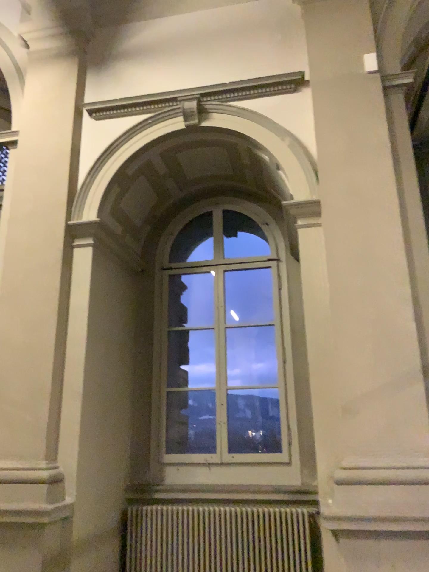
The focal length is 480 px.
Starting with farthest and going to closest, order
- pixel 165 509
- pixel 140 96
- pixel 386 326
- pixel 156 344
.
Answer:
pixel 156 344 > pixel 140 96 > pixel 165 509 > pixel 386 326

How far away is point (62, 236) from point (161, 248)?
1.21 meters

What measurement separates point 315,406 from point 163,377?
1.84 metres

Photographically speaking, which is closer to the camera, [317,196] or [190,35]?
[317,196]

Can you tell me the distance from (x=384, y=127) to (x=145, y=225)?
2.47 meters

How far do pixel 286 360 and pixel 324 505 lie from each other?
1.68 meters

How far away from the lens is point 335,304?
3.44m

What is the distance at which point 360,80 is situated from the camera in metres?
3.84

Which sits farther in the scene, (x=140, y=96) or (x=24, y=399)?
(x=140, y=96)

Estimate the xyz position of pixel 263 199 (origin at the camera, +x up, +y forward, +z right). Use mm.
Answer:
(826, 4863, 511)

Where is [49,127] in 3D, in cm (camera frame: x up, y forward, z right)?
(140, 438, -151)

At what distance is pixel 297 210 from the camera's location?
398 cm

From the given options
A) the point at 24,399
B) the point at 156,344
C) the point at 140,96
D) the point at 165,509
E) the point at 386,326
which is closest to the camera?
the point at 386,326

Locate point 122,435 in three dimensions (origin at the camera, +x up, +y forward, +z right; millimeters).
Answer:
(-1424, 4359, -828)

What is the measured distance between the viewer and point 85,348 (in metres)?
3.79

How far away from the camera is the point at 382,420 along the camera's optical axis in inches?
121

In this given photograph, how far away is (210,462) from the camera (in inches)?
174

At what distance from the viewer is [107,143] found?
4.35 meters

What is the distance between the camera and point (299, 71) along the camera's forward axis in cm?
416

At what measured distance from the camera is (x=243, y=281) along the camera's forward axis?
4.87 meters

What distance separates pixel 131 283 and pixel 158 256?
415mm

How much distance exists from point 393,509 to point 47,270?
9.94 feet

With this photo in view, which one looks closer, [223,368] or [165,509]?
[165,509]
